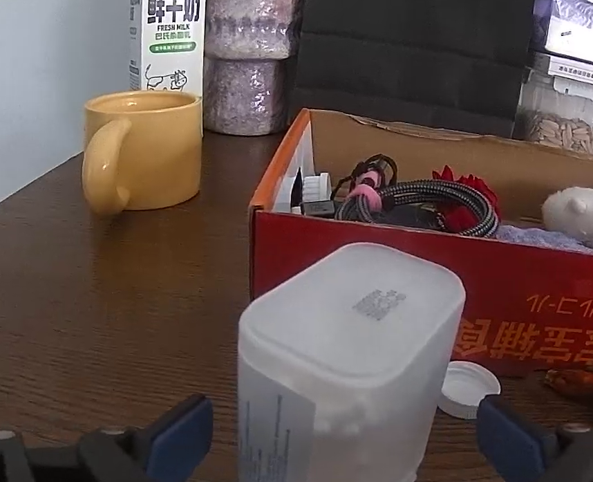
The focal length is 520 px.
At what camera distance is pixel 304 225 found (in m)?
0.196

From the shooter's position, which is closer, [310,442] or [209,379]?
[310,442]

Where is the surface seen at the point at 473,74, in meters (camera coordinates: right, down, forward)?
(0.192, -0.187, 0.526)

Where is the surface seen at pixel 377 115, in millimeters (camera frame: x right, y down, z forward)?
(89, -141, 565)

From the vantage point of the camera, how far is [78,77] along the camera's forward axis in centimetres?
70.6

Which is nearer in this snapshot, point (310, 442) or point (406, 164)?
point (310, 442)

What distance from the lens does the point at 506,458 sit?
0.107m

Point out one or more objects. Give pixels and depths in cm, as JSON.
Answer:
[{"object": "translucent container", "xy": [343, 388], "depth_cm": 10.0}, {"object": "table", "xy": [23, 310], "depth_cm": 25.0}]

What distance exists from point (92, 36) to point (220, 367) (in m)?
0.639

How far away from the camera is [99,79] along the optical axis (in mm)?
704

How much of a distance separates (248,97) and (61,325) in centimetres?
40.6

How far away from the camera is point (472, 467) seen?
0.173 m

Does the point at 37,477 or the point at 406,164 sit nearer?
the point at 37,477

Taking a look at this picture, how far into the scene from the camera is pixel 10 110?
74.3cm

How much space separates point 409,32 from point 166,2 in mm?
262

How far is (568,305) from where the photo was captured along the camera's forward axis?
0.197 meters

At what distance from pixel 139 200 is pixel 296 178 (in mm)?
130

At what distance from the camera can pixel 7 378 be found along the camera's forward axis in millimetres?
201
